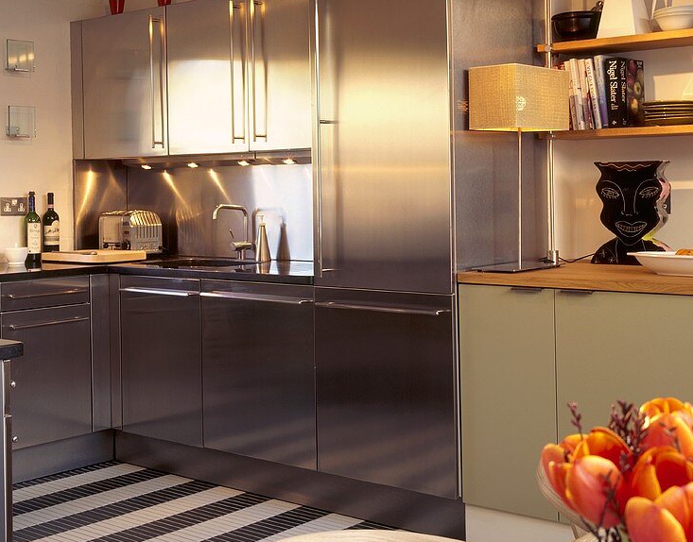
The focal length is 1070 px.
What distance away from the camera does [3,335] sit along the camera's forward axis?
4670 millimetres

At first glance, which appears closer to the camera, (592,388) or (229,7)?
(592,388)

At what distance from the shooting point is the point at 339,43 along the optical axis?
4.17 meters

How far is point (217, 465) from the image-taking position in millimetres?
4765

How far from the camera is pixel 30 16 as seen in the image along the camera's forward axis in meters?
5.48

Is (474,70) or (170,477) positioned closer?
(474,70)

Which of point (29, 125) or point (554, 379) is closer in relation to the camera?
point (554, 379)

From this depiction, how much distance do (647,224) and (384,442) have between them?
1276 millimetres

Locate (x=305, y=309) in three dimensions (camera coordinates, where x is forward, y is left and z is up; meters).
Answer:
(4.32, 0.16, -0.15)

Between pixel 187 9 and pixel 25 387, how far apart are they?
75.4 inches

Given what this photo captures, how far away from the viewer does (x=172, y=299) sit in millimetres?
4841

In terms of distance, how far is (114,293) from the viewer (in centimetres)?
510

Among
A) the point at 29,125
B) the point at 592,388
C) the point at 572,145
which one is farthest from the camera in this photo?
the point at 29,125

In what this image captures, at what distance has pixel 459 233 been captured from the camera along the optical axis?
12.8 ft

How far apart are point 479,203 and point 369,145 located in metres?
0.47

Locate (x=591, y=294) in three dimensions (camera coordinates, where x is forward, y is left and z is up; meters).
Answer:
(3.61, -0.81, -0.08)

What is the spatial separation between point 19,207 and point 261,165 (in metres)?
1.30

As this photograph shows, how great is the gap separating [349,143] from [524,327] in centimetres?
100

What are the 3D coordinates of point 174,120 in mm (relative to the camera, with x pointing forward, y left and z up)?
(5170, 833, 730)

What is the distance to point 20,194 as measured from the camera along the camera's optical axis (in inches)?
214

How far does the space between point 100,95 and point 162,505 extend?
2.23 m

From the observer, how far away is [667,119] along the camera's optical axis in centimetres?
394

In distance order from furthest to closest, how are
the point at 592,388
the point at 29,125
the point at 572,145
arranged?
the point at 29,125 → the point at 572,145 → the point at 592,388
